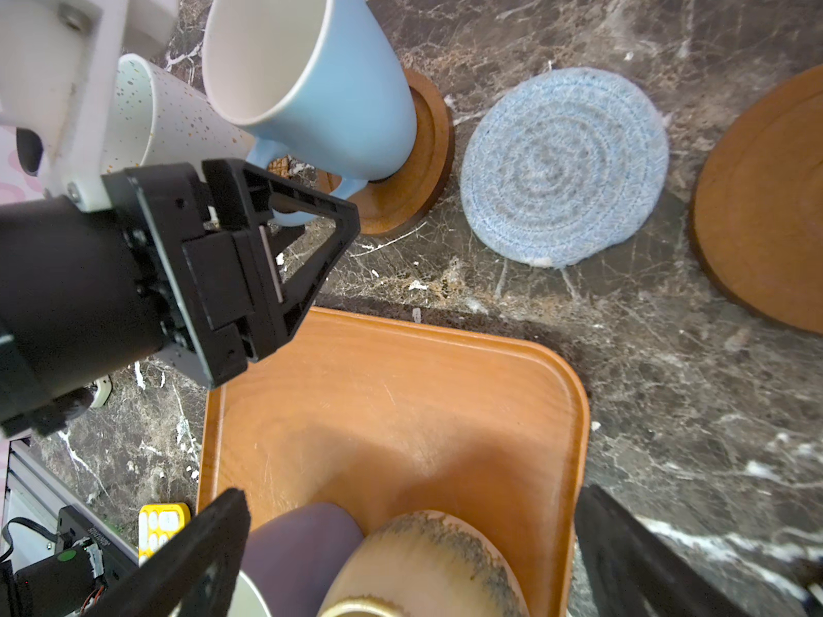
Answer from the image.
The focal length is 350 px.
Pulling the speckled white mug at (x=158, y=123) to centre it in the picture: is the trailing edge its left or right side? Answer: left
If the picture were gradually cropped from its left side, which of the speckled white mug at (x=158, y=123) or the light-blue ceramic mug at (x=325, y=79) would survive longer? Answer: the light-blue ceramic mug
